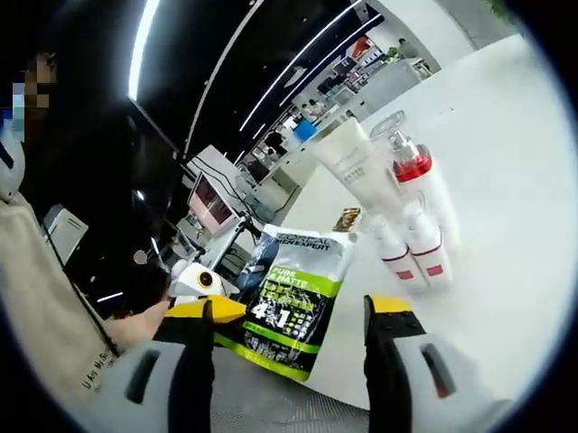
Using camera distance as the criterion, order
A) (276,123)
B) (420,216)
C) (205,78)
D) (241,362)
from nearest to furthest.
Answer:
(420,216) → (241,362) → (205,78) → (276,123)

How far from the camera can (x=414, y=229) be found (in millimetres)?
116

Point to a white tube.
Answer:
(348, 162)

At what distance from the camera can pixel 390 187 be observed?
16.4cm

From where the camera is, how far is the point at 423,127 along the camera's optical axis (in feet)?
1.234

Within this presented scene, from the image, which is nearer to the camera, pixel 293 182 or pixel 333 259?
pixel 333 259

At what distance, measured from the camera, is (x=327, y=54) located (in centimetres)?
317.3

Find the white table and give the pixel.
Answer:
(506, 179)

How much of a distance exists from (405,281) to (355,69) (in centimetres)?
475.7

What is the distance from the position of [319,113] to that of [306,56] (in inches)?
61.45

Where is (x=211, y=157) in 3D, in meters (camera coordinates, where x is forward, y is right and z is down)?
(3.677, -1.614, -1.234)

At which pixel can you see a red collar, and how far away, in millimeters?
[414,171], 130 millimeters

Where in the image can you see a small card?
[346,220]

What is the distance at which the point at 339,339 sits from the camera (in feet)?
0.663

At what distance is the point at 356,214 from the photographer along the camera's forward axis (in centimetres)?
38.9

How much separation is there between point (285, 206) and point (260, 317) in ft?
11.111

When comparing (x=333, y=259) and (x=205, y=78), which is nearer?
(x=333, y=259)

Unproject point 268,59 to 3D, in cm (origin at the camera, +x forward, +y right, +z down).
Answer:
(276.6, -37.3, -303.2)

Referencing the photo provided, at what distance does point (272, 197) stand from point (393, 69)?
9.802 ft

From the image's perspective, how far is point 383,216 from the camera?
13.5 cm

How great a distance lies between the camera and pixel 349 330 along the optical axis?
0.661 ft

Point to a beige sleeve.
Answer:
(36, 299)
